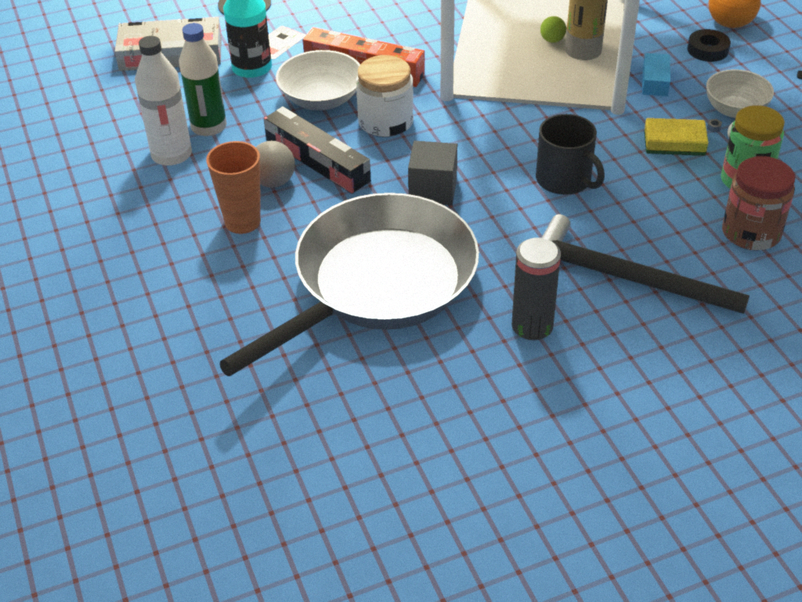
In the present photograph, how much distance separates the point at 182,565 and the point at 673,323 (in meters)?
0.680

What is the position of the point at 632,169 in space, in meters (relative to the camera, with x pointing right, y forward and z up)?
(0.338, 1.735, 0.192)

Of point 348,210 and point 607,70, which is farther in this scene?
point 607,70

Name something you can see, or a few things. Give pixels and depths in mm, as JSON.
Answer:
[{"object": "jar", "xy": [759, 203], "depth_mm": 1546}, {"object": "cup", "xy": [237, 185], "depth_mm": 1581}]

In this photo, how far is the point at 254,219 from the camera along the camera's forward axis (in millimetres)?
1645

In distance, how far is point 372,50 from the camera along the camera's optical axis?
6.179 ft

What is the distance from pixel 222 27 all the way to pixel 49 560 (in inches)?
41.29

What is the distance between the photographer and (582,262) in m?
1.578

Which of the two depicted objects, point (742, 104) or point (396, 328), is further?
point (742, 104)

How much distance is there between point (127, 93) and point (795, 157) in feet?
3.391

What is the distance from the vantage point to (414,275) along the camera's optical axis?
5.193 ft

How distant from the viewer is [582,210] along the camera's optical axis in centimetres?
167.4

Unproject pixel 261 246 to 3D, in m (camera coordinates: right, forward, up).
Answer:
(-0.192, 1.635, 0.075)

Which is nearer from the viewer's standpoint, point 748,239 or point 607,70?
point 748,239

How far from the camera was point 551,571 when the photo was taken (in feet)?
4.155

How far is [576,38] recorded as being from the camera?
189.8 centimetres

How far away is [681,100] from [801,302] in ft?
1.474

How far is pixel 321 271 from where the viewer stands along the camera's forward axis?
1592 millimetres
